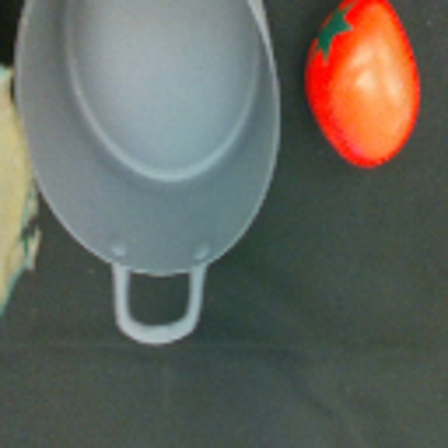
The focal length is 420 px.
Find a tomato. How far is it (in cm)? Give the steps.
Pixel: (362, 78)
Edge pixels: (306, 84), (418, 84)
Apparent size = 418 − 306 = 112 px
Physical size ≈ 5.4 cm
Depth = focal length × physical size / apparent size = 420 × 5.4 / 112 = 20.2 cm
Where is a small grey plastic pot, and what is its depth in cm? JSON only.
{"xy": [152, 127], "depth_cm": 26.1}
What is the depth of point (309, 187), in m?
0.28
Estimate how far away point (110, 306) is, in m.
0.32
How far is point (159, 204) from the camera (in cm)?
25.9
